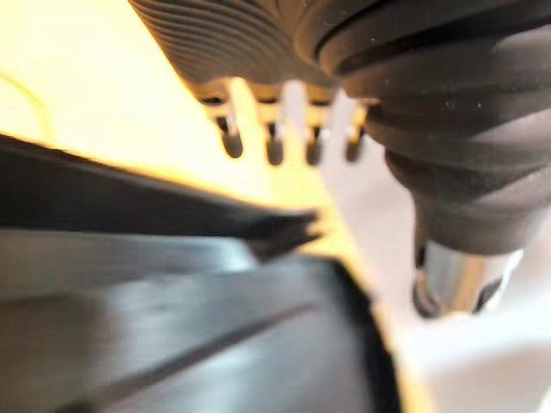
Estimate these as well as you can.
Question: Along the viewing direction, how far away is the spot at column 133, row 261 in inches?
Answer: 3.7 inches.

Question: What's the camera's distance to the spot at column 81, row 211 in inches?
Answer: 3.3 inches.

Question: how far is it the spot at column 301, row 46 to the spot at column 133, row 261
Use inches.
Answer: 3.5 inches.

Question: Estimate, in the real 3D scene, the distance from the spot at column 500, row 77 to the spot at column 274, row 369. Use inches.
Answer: 4.5 inches.

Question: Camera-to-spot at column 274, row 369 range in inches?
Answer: 4.2 inches.

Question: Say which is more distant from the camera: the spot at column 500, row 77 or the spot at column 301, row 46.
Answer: The spot at column 301, row 46.

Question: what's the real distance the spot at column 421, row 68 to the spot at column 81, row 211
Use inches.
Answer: 4.0 inches.

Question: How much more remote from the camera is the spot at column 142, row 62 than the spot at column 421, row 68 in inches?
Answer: 7.3 inches.

